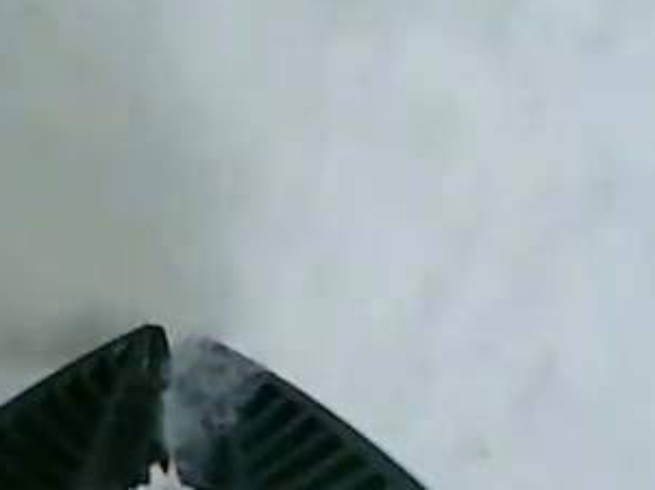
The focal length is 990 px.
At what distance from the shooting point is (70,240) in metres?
0.143

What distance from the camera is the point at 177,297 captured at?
15.0cm

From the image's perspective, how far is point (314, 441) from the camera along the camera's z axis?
11.0 cm

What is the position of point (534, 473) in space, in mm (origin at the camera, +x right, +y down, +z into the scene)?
(35, 39, 180)

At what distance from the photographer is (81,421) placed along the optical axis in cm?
11.0

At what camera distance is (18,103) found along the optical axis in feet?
0.443

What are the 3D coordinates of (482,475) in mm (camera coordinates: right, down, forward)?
(26, 39, 177)

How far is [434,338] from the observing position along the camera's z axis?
0.545ft

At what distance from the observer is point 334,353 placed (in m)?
0.161

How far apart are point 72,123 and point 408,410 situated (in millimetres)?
73

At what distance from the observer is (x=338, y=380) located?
0.163 m

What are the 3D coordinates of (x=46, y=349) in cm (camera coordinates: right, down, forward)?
(-4.2, 1.6, 14.7)

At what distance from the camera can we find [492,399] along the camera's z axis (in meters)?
0.173
